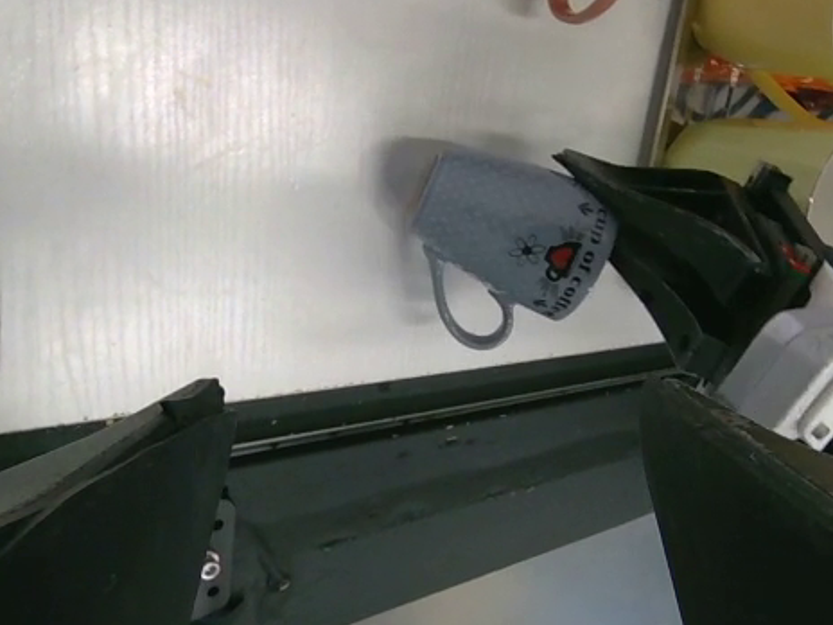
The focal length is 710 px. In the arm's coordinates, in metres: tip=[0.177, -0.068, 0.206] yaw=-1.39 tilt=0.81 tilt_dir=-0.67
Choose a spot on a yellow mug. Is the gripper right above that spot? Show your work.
Yellow mug: at (810, 2)
Where the gripper would land: (152, 215)
Gap right in the image: about 0.325 m
Gap up in the image: about 0.084 m
Image right, in the arm's axes = (cos(yaw), sin(yaw)) = (cos(-1.39), sin(-1.39)) = (0.180, -0.984)
Image up, in the arm's axes = (-sin(yaw), cos(yaw)) = (0.984, 0.180)
Move = gap right * image right + gap up * image up = 0.325 * (0.180, -0.984) + 0.084 * (0.984, 0.180) = (0.141, -0.305) m
Goal = tip + move = (0.177, -0.068) + (0.141, -0.305) = (0.318, -0.373) m
Distance to move = sqrt(0.141^2 + (-0.305)^2) = 0.336 m
Lined up (within 0.02 m)? 0.336 >= 0.02, so no
